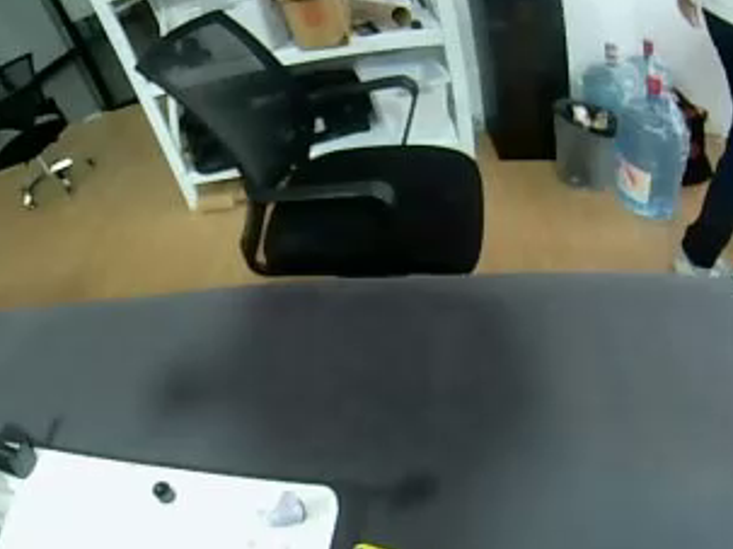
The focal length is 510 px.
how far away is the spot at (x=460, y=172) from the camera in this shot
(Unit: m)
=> I'd say 1.21 metres.
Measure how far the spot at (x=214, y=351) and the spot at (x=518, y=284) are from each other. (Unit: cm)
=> About 24 centimetres.
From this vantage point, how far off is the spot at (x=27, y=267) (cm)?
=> 198 centimetres, roughly.
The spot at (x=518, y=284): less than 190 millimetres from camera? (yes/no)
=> no
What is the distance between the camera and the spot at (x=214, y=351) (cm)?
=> Somewhere near 36 centimetres.
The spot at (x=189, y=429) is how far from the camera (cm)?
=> I'd estimate 31 centimetres.
